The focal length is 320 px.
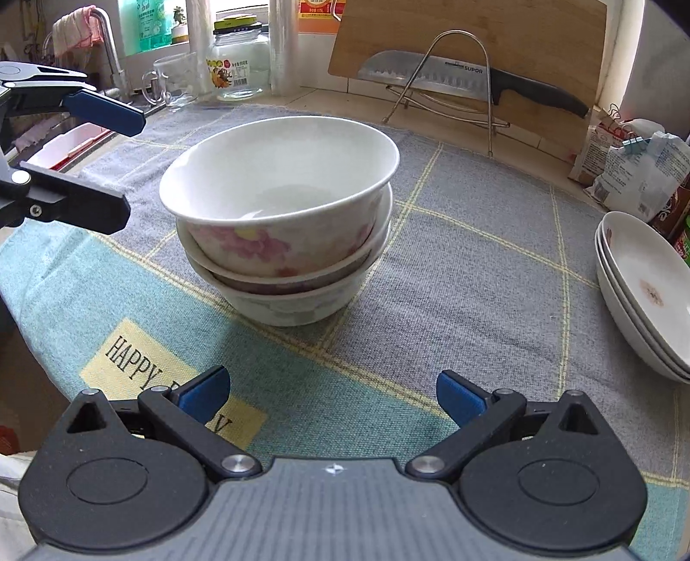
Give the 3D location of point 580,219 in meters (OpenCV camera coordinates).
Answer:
(0.275, -0.084, 0.271)

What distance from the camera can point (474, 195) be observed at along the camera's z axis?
0.906 feet

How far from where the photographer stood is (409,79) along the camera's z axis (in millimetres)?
328

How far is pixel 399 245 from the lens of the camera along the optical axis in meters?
0.227

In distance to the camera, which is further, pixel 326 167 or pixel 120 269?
pixel 120 269

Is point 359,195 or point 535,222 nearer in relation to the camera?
point 359,195

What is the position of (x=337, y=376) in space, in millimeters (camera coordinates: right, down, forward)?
(2, 43, 164)

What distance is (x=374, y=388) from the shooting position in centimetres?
16.1

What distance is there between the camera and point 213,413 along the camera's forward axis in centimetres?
11.5

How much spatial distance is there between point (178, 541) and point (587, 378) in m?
0.232

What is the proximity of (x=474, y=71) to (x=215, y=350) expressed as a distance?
39.4cm

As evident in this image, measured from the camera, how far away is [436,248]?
0.228 meters

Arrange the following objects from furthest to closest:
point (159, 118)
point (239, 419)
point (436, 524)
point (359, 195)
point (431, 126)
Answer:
1. point (159, 118)
2. point (431, 126)
3. point (239, 419)
4. point (359, 195)
5. point (436, 524)

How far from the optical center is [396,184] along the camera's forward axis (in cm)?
27.8

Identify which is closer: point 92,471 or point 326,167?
point 92,471

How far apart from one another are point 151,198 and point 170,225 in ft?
0.185

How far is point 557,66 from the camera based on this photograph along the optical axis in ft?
0.793

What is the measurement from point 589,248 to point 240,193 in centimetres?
31.5

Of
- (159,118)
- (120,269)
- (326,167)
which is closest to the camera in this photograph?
(326,167)

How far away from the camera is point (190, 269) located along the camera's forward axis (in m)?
0.208

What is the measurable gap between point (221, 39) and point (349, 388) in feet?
1.762

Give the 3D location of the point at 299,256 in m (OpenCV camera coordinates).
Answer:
(-0.013, -0.014, 0.116)

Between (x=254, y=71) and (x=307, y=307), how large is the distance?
1.560ft
